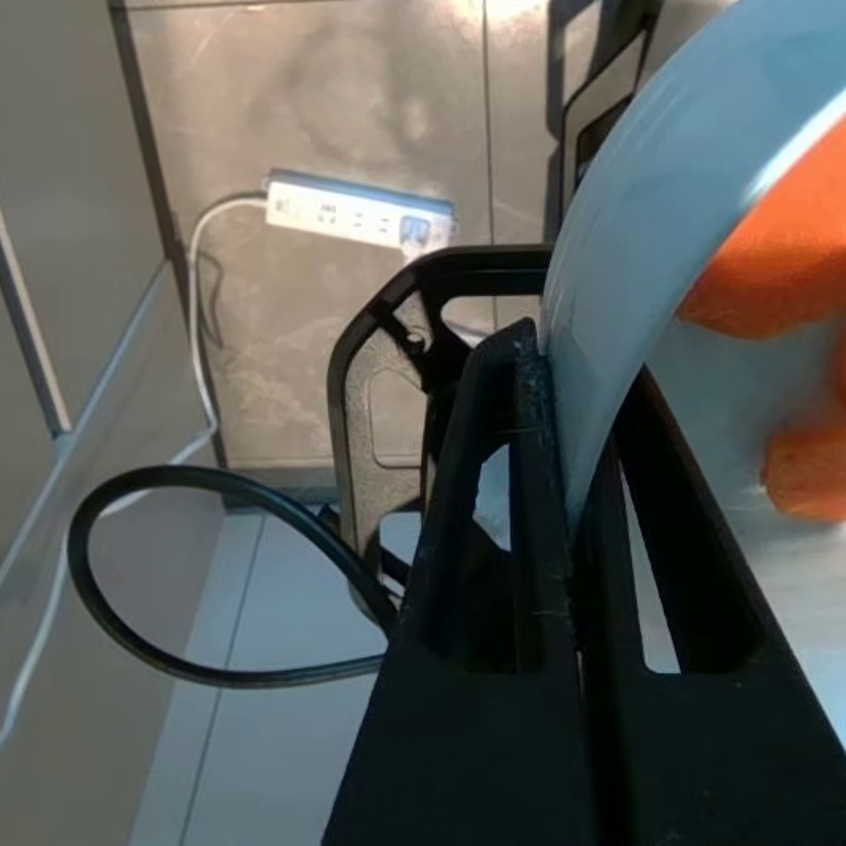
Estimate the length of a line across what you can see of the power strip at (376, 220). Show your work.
True span ≈ 21.2 cm
Edge pixels: (267, 199), (454, 235)
Span in the image = √((454 − 267)² + (235 − 199)²) = 190 px
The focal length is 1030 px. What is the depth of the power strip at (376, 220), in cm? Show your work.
Depth = focal length × true span / span in the image = 1030 × 21.2 / 190 = 114.9 cm
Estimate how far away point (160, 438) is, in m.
1.054
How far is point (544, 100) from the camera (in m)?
1.103
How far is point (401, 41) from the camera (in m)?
1.071
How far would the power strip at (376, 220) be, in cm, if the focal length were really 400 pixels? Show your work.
Depth = focal length × true span / span in the image = 400 × 21.2 / 190 = 44.6 cm
